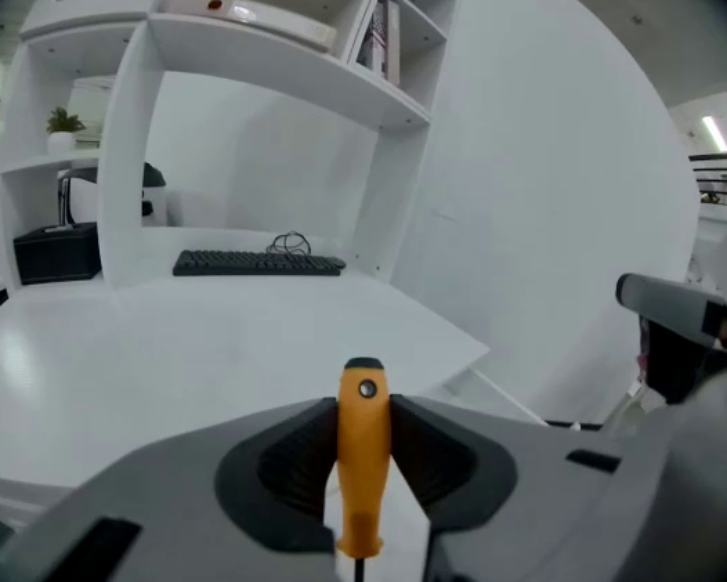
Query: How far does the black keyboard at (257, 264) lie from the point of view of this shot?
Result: Roughly 47.1 cm
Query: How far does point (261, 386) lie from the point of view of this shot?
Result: Roughly 19.9 cm
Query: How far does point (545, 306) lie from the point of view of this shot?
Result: Roughly 78.5 cm
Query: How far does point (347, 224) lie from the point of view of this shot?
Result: Roughly 84.4 cm
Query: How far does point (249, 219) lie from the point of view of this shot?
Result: Roughly 88.2 cm
